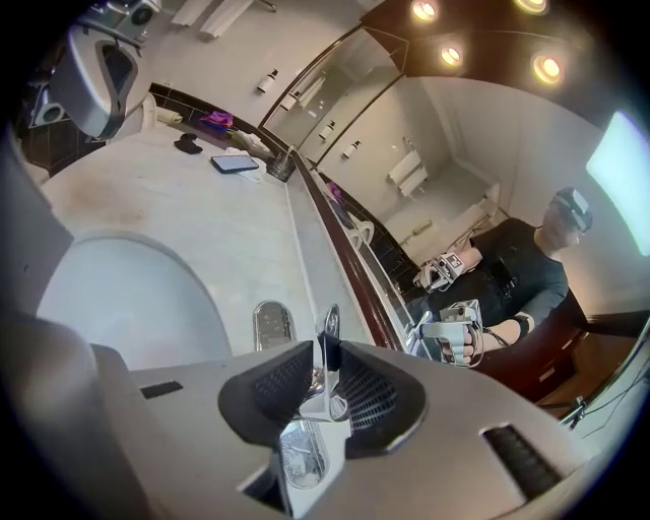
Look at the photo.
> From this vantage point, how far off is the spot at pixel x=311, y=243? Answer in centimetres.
around 36.6 cm
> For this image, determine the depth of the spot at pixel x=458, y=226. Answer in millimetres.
around 1337 mm
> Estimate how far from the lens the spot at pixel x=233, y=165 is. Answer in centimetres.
around 39.9 cm
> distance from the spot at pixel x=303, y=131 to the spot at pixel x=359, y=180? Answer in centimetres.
around 64.9 cm
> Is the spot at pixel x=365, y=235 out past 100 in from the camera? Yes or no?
no
